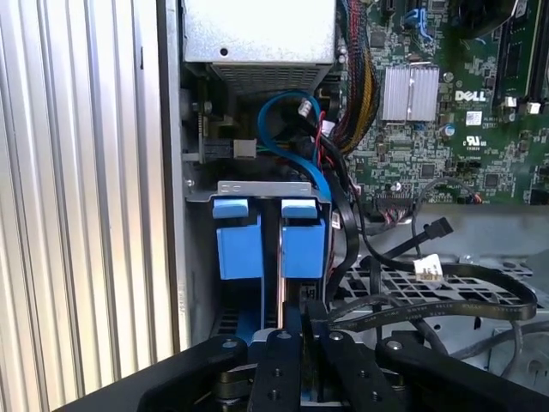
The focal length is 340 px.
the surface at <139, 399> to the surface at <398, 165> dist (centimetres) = 26.7
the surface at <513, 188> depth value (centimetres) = 29.7
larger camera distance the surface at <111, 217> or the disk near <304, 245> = surface at <111, 217>
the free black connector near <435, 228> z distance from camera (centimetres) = 27.3
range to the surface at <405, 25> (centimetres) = 26.8
